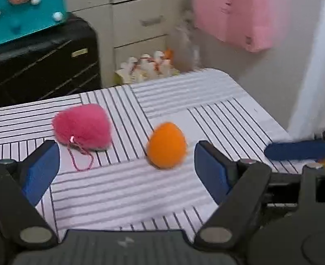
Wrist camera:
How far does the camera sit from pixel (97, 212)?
Pixel (97, 212) sits about 27.4 cm away.
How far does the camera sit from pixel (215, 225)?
Pixel (215, 225) sits about 7.0 cm away.
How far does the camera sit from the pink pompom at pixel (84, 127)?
The pink pompom at pixel (84, 127) sits about 30.9 cm away.
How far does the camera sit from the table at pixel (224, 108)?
The table at pixel (224, 108) sits about 39.7 cm away.
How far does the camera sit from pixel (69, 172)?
Pixel (69, 172) sits about 30.5 cm away.
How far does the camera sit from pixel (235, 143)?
Pixel (235, 143) sits about 35.1 cm away.
